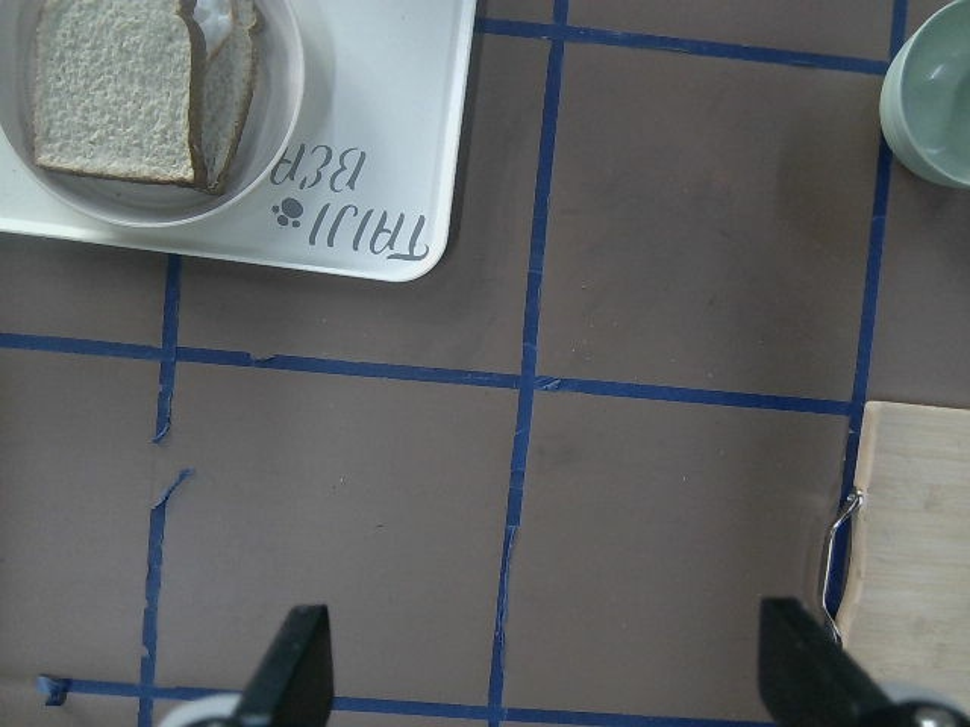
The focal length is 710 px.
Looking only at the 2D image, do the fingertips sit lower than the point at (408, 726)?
no
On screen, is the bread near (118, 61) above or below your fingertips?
above
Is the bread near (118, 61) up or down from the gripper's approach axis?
up
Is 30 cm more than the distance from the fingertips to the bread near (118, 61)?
no
